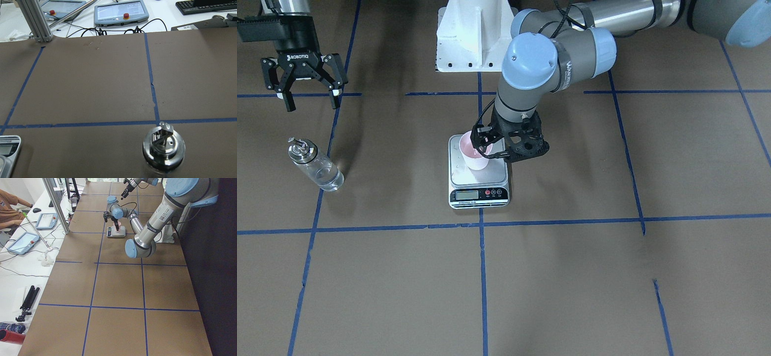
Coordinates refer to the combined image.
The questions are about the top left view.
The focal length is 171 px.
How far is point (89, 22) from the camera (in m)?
0.961
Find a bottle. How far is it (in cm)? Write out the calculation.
Pixel: (164, 146)
Edge pixels: (147, 162), (180, 135)
Apparent size = √((180 − 147)² + (162 − 135)²) = 43 px
Physical size ≈ 5.5 cm
Depth = focal length × physical size / apparent size = 171 × 5.5 / 43 = 21.9 cm
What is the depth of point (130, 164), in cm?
35.9
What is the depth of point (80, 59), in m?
0.599
